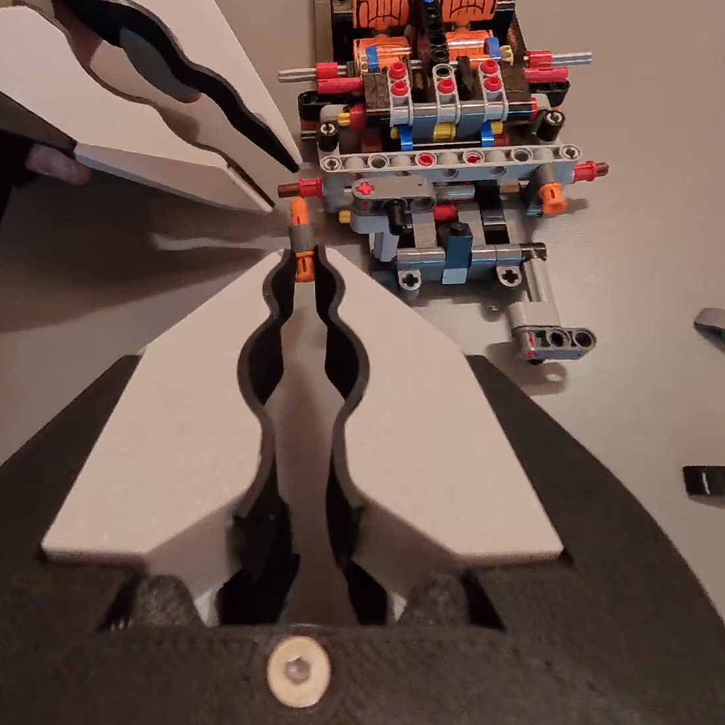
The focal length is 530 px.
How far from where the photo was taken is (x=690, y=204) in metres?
0.20

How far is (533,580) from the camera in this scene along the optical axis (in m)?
0.07

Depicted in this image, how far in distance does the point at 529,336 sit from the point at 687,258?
7.6cm

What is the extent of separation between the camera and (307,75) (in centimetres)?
19.0

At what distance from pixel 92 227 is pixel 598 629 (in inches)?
8.19

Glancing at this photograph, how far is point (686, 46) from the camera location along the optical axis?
0.757 ft

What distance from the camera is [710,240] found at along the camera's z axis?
199 mm

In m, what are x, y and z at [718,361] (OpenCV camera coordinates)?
(0.111, -0.003, 0.184)

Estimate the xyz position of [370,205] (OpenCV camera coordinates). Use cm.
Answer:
(0.2, -5.5, 17.8)

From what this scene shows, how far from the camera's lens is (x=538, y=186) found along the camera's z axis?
0.18 m

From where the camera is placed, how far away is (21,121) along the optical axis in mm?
132

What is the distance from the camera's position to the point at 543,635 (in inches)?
2.44

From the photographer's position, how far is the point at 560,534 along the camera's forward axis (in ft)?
0.23

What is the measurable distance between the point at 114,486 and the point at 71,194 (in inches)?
7.22

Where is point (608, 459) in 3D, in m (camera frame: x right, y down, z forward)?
(0.072, 0.027, 0.173)
